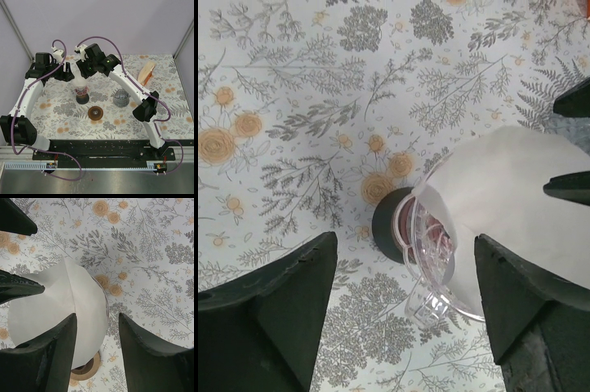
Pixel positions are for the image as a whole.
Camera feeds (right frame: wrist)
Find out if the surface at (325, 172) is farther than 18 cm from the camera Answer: yes
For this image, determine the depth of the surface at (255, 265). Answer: 34.6 cm
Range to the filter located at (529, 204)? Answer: 17.3 cm
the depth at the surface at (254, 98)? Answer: 36.1 cm
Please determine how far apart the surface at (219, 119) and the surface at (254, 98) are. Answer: 4.4 cm
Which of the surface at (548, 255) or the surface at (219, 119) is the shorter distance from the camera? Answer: the surface at (548, 255)
